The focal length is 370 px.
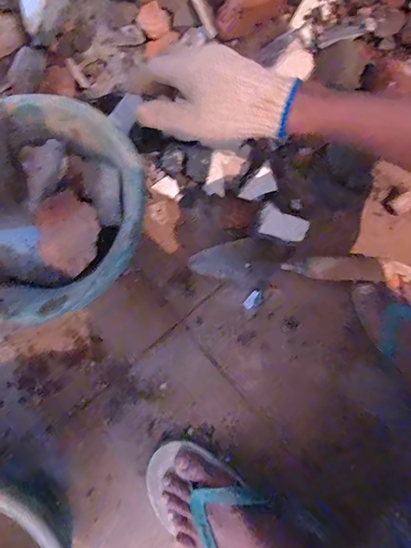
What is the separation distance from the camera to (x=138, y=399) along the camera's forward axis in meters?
0.562

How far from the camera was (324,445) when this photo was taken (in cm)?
55.9

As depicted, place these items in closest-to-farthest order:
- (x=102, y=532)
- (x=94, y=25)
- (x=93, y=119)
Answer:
1. (x=93, y=119)
2. (x=94, y=25)
3. (x=102, y=532)

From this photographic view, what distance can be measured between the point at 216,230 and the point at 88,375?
0.965 ft

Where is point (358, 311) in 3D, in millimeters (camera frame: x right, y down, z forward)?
(213, 45, 573)

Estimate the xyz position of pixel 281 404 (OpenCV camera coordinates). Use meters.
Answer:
(0.101, 0.176, 0.572)

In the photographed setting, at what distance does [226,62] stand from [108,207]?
21.9 cm

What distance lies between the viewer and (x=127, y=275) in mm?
571

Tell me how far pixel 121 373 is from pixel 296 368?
256mm

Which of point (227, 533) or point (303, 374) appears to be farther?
point (303, 374)

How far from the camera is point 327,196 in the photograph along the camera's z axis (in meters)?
0.592

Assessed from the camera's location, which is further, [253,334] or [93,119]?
[253,334]

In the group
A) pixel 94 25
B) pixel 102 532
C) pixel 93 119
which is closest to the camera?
pixel 93 119

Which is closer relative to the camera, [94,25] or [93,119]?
[93,119]

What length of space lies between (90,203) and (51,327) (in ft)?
0.730

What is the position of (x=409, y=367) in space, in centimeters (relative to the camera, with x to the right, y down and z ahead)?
(26.8, 11.7, 56.3)

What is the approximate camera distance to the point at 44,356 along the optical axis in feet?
1.810

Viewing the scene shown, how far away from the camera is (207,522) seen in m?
0.525

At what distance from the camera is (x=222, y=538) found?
1.704 feet

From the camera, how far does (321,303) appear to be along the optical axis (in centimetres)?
57.8

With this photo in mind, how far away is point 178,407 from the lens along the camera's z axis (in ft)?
1.855

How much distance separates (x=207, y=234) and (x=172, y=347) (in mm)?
182

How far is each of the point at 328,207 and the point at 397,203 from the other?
105 mm
